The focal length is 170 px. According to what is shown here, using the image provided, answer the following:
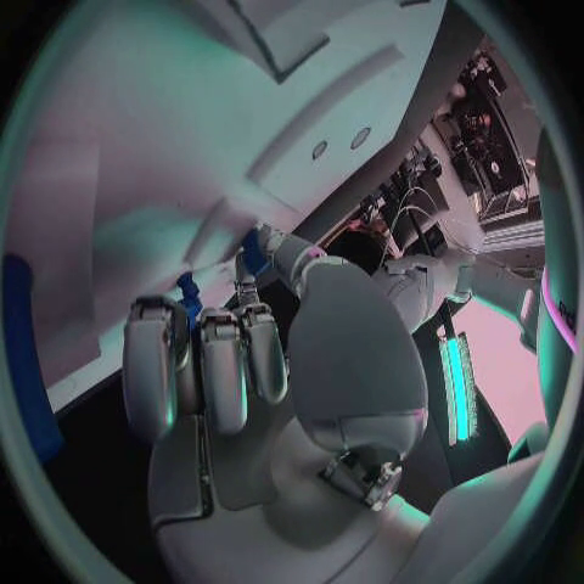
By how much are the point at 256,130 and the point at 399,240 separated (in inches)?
55.72

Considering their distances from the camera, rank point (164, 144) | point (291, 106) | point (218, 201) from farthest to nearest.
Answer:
point (218, 201), point (291, 106), point (164, 144)

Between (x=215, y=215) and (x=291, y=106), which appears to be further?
(x=215, y=215)

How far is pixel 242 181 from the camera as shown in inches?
3.35

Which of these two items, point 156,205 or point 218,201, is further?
point 218,201

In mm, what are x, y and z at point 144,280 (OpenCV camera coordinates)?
(-91, -5, 81)

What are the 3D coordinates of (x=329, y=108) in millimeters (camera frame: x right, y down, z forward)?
(22, -76, 64)

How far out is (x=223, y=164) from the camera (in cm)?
6.7

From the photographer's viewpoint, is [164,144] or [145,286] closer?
[164,144]

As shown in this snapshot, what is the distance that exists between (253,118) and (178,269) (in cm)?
9.5

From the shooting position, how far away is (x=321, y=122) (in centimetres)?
7.0

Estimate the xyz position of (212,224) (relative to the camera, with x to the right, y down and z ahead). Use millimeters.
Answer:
(-46, -33, 92)

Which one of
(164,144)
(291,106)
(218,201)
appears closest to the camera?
(164,144)

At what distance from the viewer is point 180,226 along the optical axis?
77mm

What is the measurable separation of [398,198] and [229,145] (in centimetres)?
70.7

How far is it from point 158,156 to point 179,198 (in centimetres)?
2.3

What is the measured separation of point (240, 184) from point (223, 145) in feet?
0.09

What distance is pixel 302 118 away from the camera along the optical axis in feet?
0.22

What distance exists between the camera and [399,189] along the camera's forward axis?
1.687 feet

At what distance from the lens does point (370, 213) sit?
1205 millimetres

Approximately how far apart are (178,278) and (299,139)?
0.381 feet

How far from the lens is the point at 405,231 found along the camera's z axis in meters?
1.07

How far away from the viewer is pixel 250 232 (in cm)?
13.3
